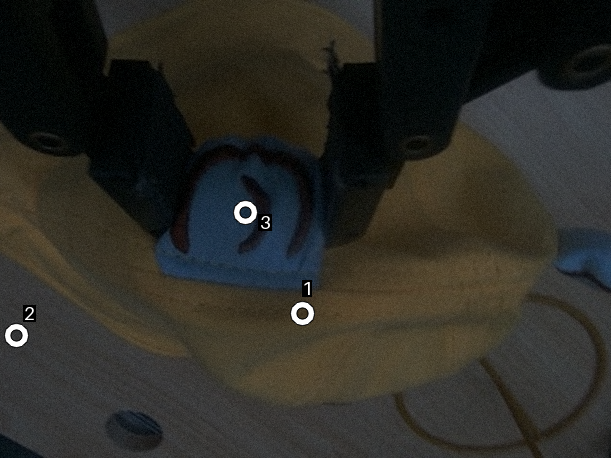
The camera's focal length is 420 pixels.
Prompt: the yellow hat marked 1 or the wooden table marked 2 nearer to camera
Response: The yellow hat.

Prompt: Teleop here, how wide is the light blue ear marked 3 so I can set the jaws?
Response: Around 3.1 centimeters.

